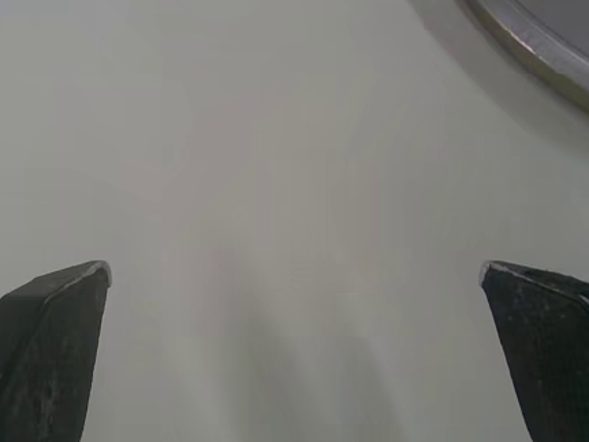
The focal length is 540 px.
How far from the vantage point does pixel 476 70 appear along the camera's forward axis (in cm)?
18.5

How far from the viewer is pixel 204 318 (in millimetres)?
166

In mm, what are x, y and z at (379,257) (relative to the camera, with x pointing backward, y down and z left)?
(-166, 11, -26)

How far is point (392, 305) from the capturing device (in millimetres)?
160

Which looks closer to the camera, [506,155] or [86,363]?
[86,363]

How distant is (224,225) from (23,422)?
0.387 ft

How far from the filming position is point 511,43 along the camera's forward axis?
187 millimetres

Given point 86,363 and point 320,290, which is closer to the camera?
point 86,363

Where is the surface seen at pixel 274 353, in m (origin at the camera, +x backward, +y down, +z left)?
(-0.160, 0.040, 0.006)

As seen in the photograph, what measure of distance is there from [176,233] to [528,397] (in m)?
0.119

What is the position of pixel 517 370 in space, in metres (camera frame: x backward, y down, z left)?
(-0.092, 0.025, -0.037)

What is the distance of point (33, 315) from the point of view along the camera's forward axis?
68mm

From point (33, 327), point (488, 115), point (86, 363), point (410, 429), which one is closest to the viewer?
point (33, 327)

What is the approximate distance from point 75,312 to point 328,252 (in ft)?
0.324

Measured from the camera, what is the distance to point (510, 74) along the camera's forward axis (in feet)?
0.600

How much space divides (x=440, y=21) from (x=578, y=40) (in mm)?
45

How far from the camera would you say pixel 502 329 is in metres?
0.098

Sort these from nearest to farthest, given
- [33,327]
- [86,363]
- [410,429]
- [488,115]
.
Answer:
[33,327] → [86,363] → [410,429] → [488,115]

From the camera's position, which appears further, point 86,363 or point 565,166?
point 565,166

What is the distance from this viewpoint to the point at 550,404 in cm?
8.2

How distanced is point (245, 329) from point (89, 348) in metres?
0.080

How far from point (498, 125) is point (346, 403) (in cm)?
9.9

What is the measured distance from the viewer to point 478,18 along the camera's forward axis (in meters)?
0.193
